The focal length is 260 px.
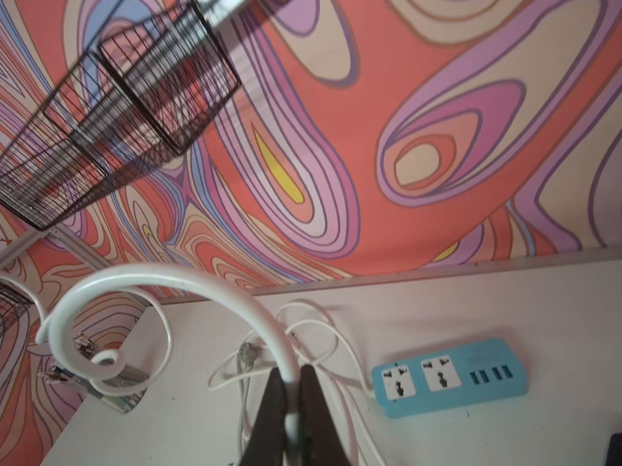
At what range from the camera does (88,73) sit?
0.409m

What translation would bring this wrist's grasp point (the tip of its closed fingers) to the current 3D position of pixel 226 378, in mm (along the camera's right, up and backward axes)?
(-163, -219, -409)

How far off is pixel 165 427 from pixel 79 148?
52.0cm

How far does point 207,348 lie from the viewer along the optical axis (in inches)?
23.18

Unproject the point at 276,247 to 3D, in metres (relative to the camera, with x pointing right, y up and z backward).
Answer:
(-0.079, -0.029, -0.574)

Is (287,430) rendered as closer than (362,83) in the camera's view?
Yes

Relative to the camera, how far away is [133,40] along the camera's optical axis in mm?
360

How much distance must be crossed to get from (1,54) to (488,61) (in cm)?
75.0

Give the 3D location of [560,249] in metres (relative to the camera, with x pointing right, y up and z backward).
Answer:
(0.354, -0.022, -0.403)

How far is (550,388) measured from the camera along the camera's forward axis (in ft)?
0.981

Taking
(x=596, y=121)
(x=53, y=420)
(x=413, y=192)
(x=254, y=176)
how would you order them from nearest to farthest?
(x=596, y=121)
(x=413, y=192)
(x=254, y=176)
(x=53, y=420)

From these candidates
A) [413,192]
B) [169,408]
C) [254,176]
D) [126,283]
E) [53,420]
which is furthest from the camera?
[53,420]

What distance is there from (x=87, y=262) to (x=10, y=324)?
21.6cm

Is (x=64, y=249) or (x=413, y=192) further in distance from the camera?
(x=64, y=249)

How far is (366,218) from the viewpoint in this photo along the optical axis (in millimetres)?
460

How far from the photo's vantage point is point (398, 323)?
429 millimetres

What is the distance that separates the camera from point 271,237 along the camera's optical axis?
556 millimetres

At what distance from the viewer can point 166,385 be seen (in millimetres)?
566

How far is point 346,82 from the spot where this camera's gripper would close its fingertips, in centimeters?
33.2

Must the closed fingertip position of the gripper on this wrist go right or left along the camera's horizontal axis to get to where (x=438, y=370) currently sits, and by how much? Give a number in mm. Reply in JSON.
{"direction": "right", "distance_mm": 161}

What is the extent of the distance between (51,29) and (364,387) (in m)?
0.696

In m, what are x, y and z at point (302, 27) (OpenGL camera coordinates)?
(-0.012, 0.223, -0.304)

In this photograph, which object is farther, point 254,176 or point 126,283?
point 254,176

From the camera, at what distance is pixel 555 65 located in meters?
0.277

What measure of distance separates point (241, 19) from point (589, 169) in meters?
0.441

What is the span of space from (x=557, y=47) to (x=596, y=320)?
278mm

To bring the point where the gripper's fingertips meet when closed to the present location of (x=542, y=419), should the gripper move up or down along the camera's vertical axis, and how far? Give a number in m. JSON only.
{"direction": "down", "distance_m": 0.127}
